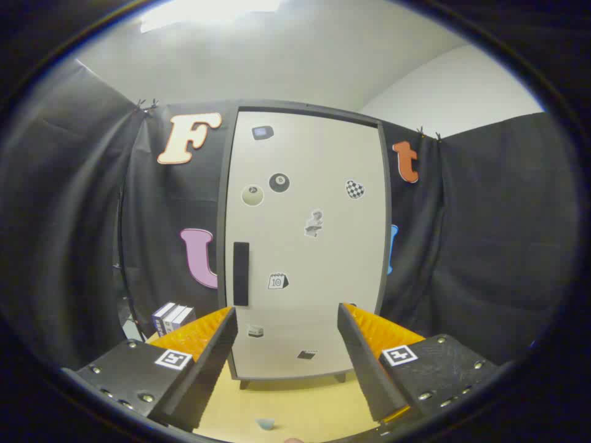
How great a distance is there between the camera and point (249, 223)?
310 mm

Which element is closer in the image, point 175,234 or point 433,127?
point 175,234

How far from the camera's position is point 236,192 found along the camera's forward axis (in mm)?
310

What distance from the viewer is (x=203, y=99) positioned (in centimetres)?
70.4

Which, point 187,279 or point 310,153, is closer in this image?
point 310,153

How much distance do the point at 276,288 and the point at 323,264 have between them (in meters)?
0.090

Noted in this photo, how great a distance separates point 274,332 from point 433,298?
1.069 meters

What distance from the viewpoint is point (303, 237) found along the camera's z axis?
1.054ft

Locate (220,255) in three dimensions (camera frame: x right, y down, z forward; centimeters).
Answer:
(-11.8, 6.1, 29.9)

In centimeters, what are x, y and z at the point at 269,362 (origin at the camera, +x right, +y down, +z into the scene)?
(-5.0, 32.5, 30.9)

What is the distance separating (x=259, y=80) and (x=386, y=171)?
82.42 inches

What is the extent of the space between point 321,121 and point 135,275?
935mm

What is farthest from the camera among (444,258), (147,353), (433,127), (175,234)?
(433,127)

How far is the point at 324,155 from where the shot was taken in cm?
33.3

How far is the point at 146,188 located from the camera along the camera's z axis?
678 mm

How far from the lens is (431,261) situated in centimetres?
92.6

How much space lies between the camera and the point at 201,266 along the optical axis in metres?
0.725

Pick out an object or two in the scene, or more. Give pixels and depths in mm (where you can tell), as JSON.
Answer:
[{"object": "cabinet", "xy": [304, 246], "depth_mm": 321}, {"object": "yellow tabletop", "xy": [290, 406]}, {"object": "black cloth wall", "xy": [494, 246]}]
